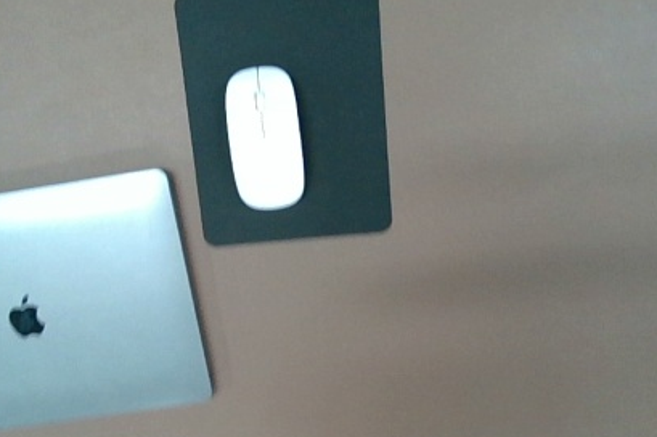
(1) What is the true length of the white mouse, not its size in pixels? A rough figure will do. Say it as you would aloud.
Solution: twelve centimetres
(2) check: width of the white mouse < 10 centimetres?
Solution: yes
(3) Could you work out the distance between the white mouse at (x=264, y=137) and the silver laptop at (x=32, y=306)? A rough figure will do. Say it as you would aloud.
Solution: twenty-six centimetres
